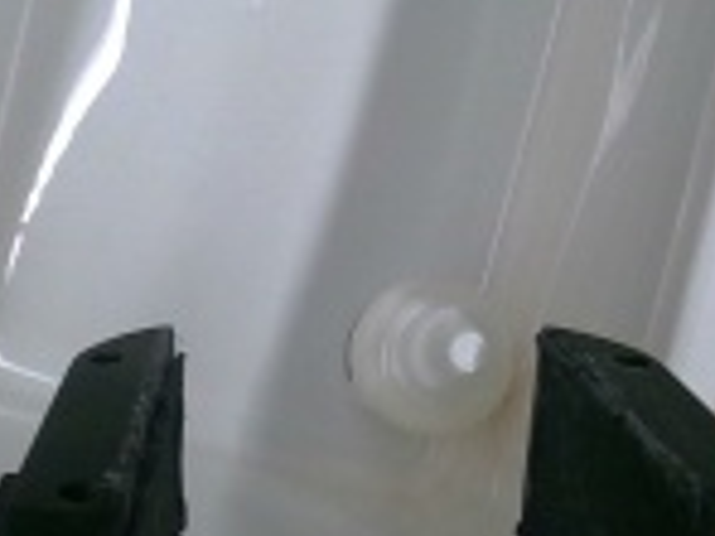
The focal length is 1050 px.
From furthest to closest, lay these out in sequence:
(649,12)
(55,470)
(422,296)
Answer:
1. (649,12)
2. (422,296)
3. (55,470)

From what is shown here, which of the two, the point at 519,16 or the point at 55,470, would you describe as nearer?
the point at 55,470

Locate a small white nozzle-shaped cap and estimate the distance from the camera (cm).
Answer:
(427, 354), 23.8 cm

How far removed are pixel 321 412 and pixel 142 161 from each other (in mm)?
76

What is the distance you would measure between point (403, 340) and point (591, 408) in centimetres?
14.8

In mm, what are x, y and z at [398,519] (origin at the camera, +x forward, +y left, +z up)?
(246, -9, -59)

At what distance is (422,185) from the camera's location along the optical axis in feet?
0.853

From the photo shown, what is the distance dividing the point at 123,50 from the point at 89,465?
200 millimetres

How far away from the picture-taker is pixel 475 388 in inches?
9.45

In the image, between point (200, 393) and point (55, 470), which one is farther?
point (200, 393)

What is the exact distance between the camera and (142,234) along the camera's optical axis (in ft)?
0.842

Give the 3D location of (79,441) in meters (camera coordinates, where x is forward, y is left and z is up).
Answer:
(0.083, 0.023, -0.014)

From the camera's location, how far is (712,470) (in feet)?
0.257

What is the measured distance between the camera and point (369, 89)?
26.3 cm

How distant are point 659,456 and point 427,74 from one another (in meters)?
0.193

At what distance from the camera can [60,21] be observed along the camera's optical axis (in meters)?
0.262

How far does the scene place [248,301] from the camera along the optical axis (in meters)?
0.255

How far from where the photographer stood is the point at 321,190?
0.850ft
